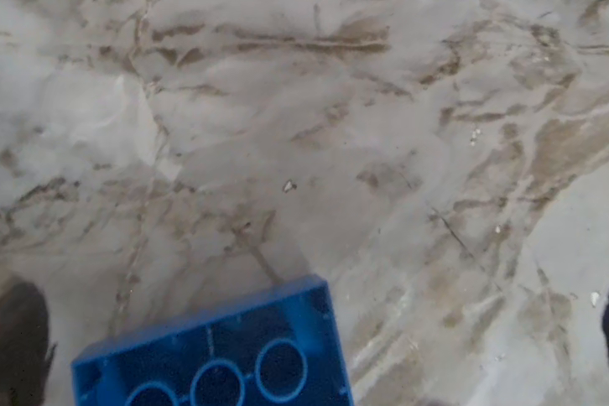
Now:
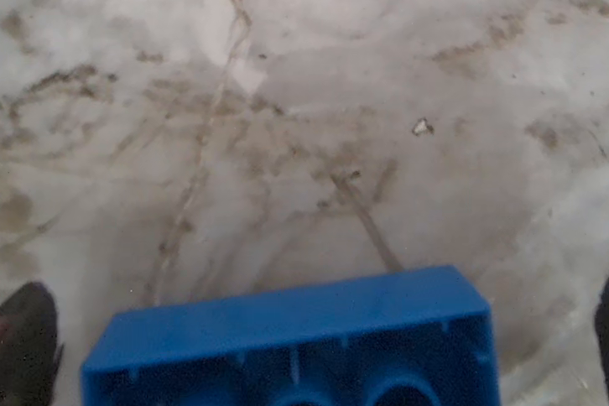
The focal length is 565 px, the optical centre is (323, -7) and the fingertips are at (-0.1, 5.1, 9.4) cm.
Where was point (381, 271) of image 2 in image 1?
[269, 286]
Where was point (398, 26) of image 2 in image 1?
[266, 121]
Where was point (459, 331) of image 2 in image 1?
[311, 301]
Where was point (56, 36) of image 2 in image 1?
[36, 161]
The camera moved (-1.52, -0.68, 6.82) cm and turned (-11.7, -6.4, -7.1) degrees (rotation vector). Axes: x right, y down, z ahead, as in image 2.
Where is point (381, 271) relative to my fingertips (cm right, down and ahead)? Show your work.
In image 1: (269, 286)
Lens distortion: small
Without the rotation = (269, 286) rotated by (11.7, 6.4, 7.1) degrees = (308, 146)
Shift in y = 146 - 271 = -125 px
Pixels from centre = 146 - (-7) = 153 px
Depth = (focal length * move down - pixels from centre * move ahead) / shift = (565 * (-0.68) - 153 * 6.82) / (-125) = (-384.2 - 1043.46) / (-125) = -1427.66 / (-125) = 11.4 cm
Right of the camera ≈ 1.2 cm
Down from the camera ≈ 5.2 cm
From the fingertips = (right, down, depth) - fingertips = (1.2, 5.2, 11.4) - (-0.1, 5.1, 9.4) = (1.3, 0.1, 2.0) cm
Between the fingers? no
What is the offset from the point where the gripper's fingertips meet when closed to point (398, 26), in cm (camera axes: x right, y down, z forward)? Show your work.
In image 1: (266, 121)
Lens distortion: small
Without the rotation = (266, 121) rotated by (11.7, 6.4, 7.1) degrees = (322, -1)
Shift in x = 322 - 398 = -76 px
Pixels from centre = 322 - 323 = -1 px
Depth = (focal length * move right - pixels from centre * move ahead) / shift = (565 * (-1.52) - (-1) * 6.82) / (-76) = (-858.8 - (-6.82)) / (-76) = -851.98 / (-76) = 11.2 cm
Right of the camera = (x - centre x) * depth / focal length = (398 - 323) * 11.2 / 565 = 1.5 cm
Down from the camera = (y - centre y) * depth / focal length = (26 - (-7)) * 11.2 / 565 = 0.7 cm
From the fingertips = (right, down, depth) - fingertips = (1.5, 0.7, 11.2) - (-0.1, 5.1, 9.4) = (1.6, -4.4, 1.8) cm
Between the fingers? no
